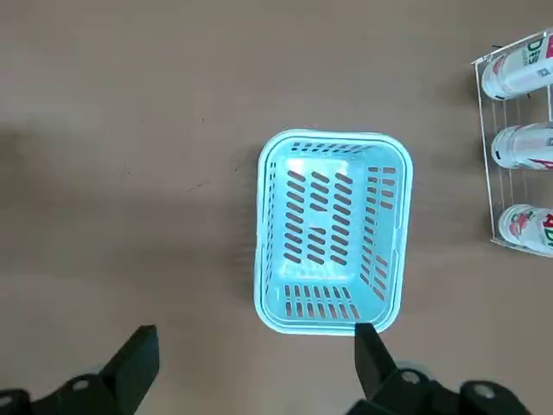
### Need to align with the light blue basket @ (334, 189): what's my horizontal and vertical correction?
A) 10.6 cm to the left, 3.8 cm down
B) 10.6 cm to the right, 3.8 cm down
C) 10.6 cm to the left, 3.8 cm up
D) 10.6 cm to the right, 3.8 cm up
D

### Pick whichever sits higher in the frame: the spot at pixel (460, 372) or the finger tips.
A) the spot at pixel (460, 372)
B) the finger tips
B

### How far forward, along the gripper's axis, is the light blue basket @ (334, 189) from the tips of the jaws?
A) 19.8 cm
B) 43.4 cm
B

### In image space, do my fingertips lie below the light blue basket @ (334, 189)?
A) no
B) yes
B

